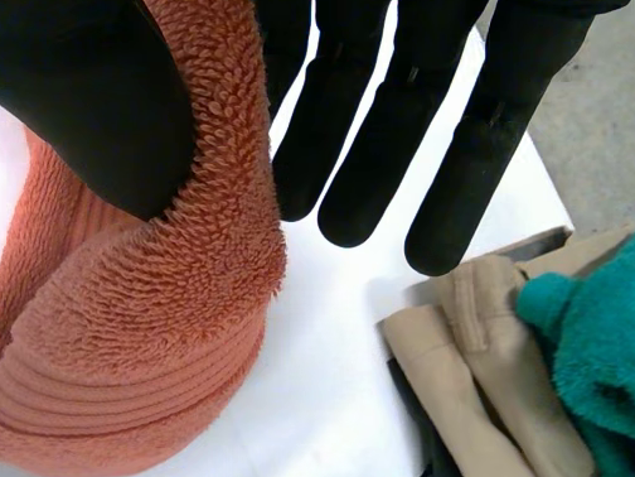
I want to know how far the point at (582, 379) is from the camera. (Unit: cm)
23 cm.
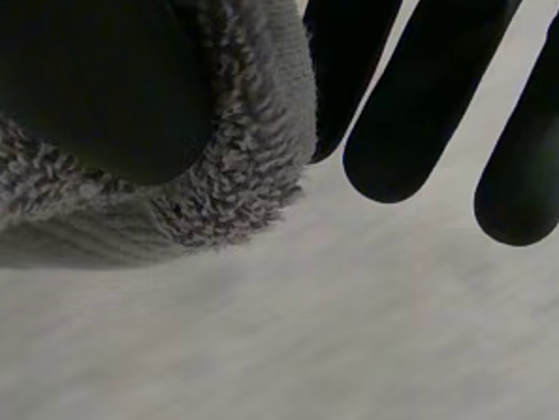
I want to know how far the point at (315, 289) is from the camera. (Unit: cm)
56 cm.
